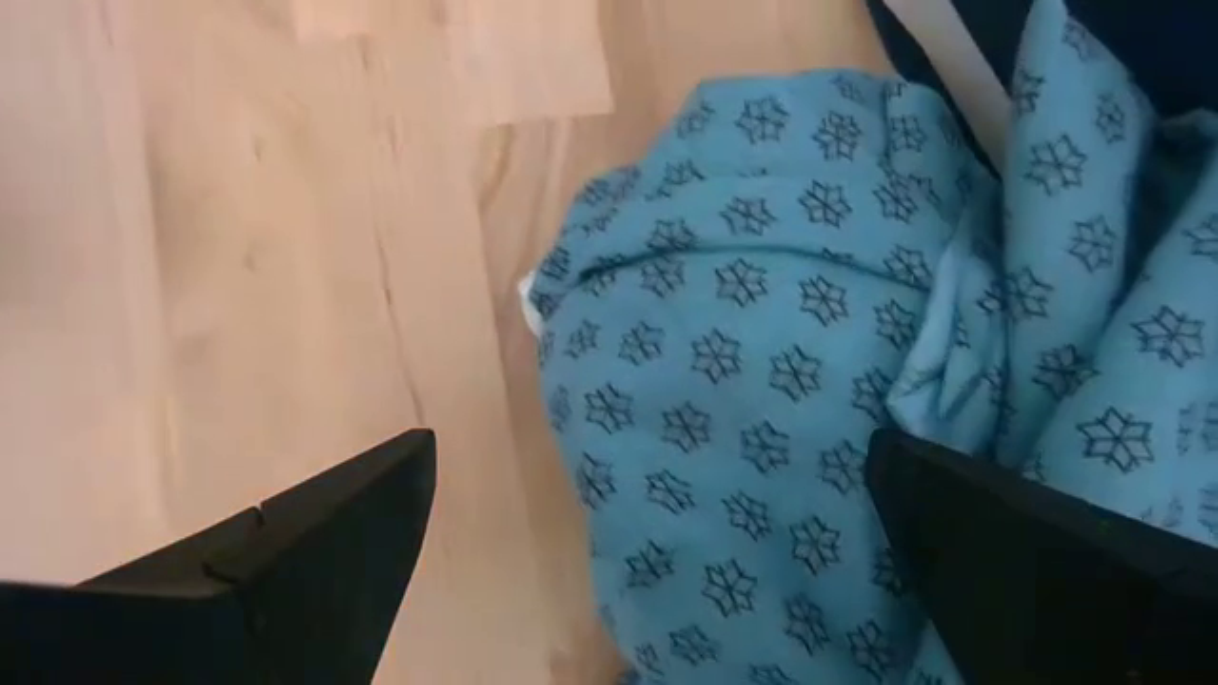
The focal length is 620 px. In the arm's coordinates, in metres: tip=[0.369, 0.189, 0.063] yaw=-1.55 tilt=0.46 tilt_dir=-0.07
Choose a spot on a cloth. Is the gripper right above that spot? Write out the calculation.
Cloth: at (762, 343)
Spot straight below the gripper: (660, 447)
Error right in the image ≈ 0.016 m
Error up in the image ≈ 0.018 m
Image right, in the arm's axes = (cos(yaw), sin(yaw)) = (cos(-1.55), sin(-1.55)) = (0.021, -1.000)
Image up, in the arm's axes = (-sin(yaw), cos(yaw)) = (1.000, 0.021)
Move = error right × image right + error up × image up = 0.016 × (0.021, -1.000) + 0.018 × (1.000, 0.021) = (0.018, -0.016) m
Goal = tip + move = (0.369, 0.189) + (0.018, -0.016) = (0.387, 0.173) m
Length of the move = √(0.018² + (-0.016)²) = 0.024 m
Lined up (within 0.02 m)? 0.024 ≥ 0.02, so no
